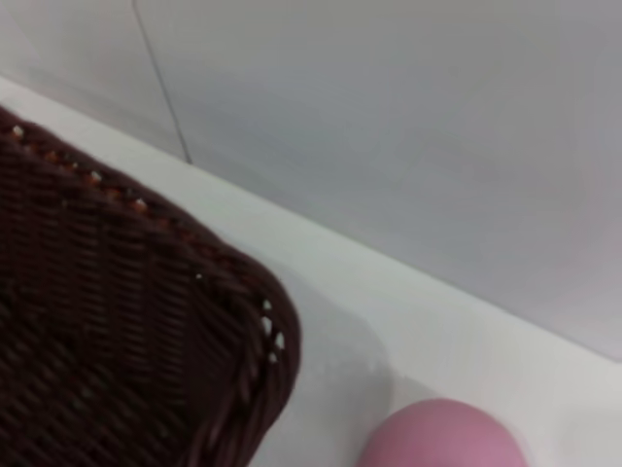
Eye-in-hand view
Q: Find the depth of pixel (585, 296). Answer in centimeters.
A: 39.7 centimeters
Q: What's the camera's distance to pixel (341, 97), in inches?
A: 14.5 inches
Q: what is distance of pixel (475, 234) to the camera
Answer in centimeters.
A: 40.9 centimeters
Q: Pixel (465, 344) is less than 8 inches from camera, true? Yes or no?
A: No
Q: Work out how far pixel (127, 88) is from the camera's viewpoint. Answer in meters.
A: 0.512 meters
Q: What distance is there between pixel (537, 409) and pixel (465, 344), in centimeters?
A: 6.7 centimeters
